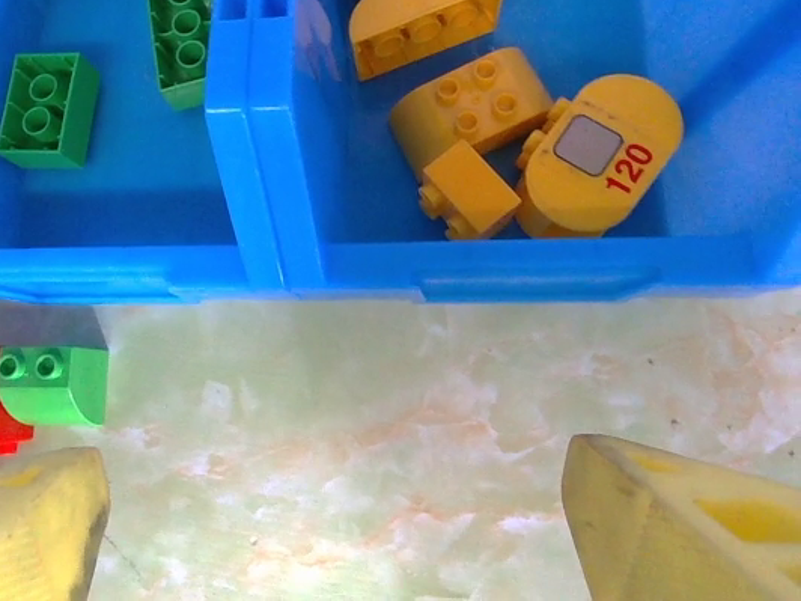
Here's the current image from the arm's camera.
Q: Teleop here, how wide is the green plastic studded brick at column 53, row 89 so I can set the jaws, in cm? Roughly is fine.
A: 4 cm.
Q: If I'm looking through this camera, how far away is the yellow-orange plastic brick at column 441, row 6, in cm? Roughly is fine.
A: 23 cm.
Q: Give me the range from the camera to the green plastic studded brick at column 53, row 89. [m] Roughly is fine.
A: 0.26 m.
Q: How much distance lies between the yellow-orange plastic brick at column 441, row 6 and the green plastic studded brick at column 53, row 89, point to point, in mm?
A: 170 mm.
